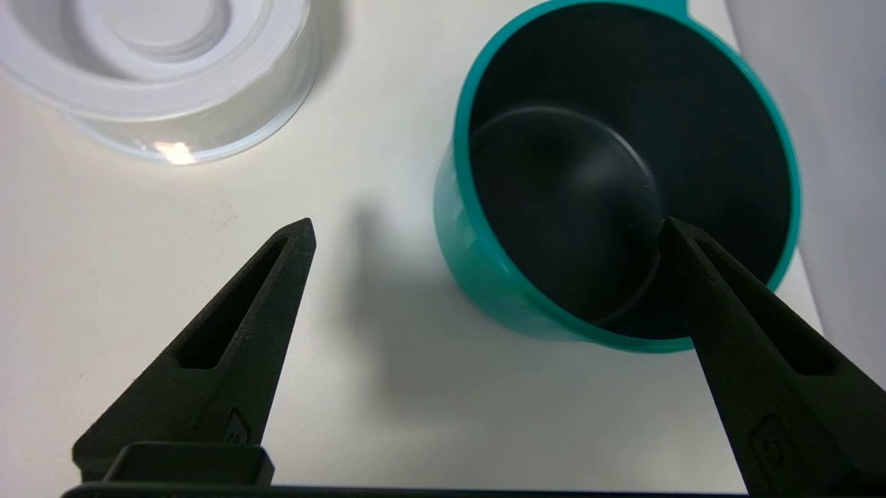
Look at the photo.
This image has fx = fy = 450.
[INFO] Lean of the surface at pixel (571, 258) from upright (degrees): 88 deg
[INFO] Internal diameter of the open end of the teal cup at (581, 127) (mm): 112 mm
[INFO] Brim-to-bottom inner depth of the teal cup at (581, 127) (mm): 66 mm
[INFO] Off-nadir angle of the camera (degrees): 17 deg
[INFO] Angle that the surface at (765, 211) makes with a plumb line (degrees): 7 deg
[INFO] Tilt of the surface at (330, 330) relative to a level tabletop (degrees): 0 deg
